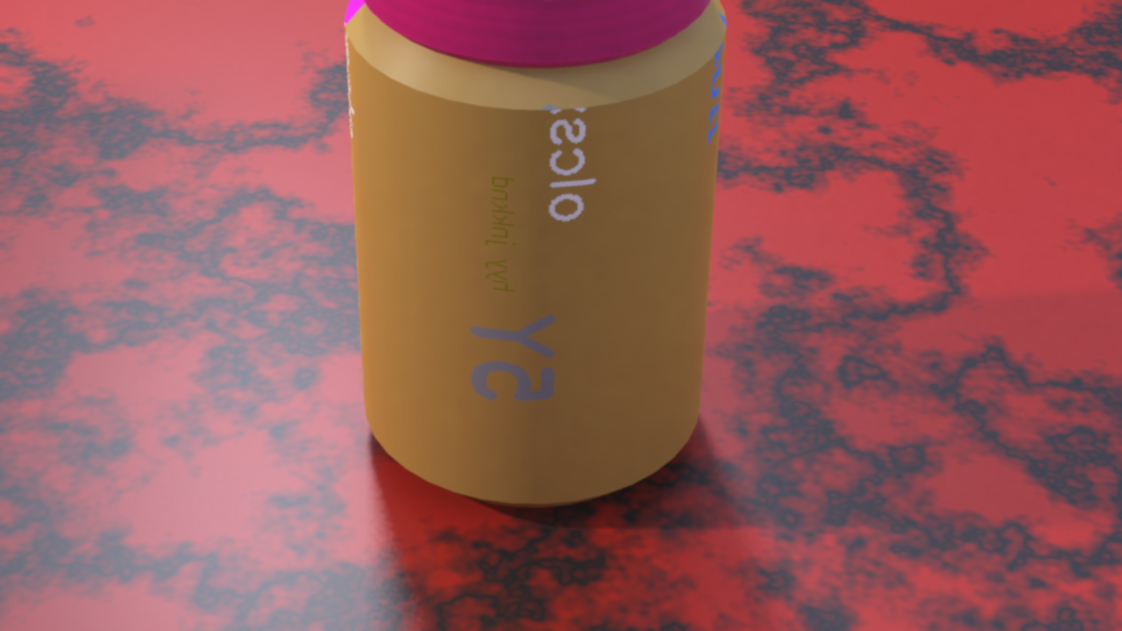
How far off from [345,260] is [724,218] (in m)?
0.086

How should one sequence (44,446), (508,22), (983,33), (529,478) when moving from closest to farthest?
(508,22) → (529,478) → (44,446) → (983,33)

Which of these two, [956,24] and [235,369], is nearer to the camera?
[235,369]

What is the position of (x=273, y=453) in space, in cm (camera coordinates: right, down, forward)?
(-5.5, 2.6, 39.4)

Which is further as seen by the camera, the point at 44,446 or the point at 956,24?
the point at 956,24

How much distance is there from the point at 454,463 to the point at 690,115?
3.10 inches

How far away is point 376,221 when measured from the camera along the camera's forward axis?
356 millimetres

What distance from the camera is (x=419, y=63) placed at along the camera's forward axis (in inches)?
13.08

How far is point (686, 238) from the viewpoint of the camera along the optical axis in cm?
35.7

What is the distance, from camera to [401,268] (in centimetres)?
35.5

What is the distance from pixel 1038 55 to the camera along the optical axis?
531 mm

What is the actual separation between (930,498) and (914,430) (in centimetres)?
2.0

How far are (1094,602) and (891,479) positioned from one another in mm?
46

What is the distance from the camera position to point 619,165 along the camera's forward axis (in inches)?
13.22

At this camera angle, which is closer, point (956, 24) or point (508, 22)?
point (508, 22)

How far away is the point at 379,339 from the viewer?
0.371 m

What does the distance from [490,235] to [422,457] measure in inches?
2.15

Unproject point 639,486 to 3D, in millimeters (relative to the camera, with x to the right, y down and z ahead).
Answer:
(15, 32, 388)

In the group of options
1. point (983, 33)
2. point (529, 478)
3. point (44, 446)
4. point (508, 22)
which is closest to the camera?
point (508, 22)

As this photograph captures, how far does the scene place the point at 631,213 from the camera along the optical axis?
34.3 cm

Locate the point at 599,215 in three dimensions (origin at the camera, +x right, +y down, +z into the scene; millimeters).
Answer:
(6, -17, 340)

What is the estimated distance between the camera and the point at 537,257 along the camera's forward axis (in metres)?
0.343
